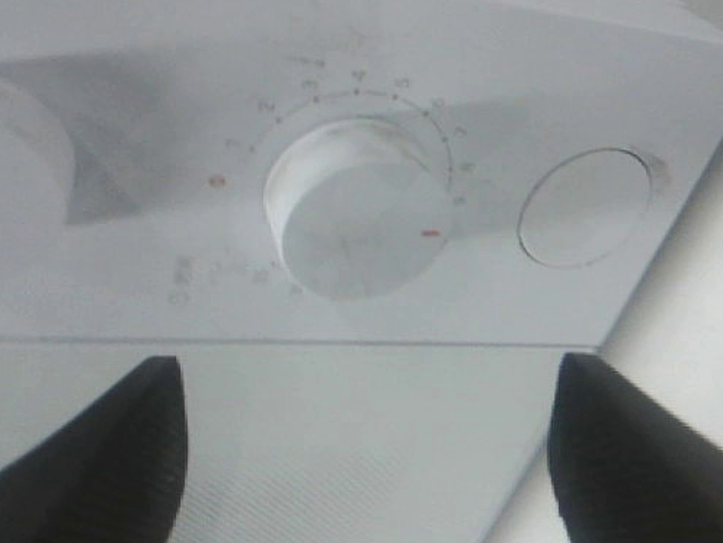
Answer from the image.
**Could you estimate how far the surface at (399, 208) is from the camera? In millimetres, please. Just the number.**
144

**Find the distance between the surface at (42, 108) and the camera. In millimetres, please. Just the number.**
128

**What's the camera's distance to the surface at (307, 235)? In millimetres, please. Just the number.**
143

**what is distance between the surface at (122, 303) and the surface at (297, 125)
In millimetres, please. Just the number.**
57

